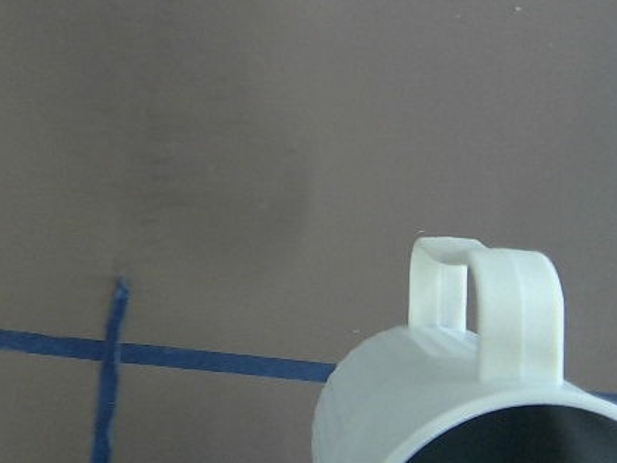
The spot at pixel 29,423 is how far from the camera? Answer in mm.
325 millimetres

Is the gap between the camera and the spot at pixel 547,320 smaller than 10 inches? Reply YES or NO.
YES

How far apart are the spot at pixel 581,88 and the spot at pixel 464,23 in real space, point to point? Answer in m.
0.07 metres

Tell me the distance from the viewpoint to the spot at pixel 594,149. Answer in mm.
355 millimetres

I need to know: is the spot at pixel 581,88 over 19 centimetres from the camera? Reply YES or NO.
YES

